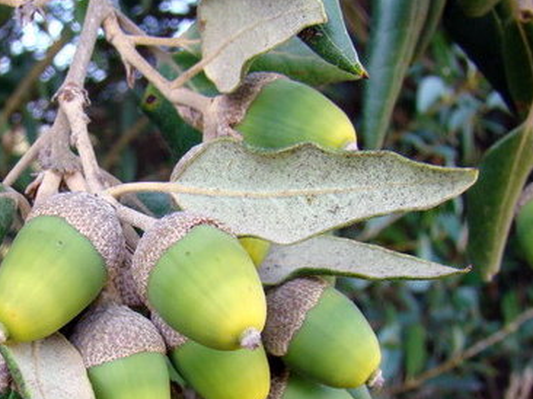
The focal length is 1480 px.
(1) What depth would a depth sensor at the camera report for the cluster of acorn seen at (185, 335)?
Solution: about 8.5 inches
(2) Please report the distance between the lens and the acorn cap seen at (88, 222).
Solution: about 8.7 inches
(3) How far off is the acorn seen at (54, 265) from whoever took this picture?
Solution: about 8.4 inches
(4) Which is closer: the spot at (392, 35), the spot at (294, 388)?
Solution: the spot at (294, 388)
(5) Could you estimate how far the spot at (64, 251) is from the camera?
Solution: about 8.5 inches
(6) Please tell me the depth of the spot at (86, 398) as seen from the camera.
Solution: about 8.4 inches
